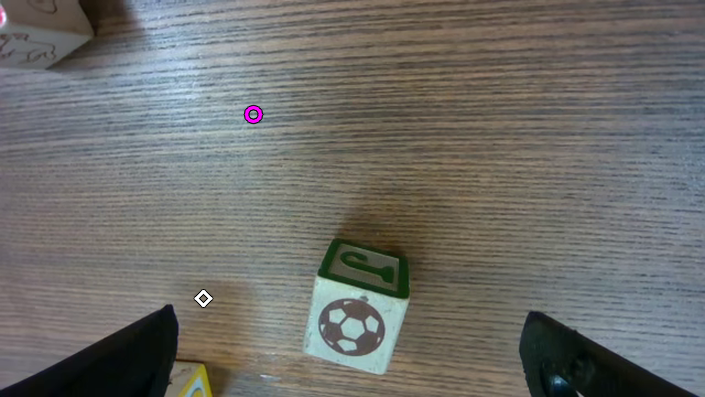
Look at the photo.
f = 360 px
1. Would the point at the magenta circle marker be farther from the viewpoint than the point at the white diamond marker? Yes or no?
No.
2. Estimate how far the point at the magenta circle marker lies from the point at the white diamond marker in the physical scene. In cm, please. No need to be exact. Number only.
9
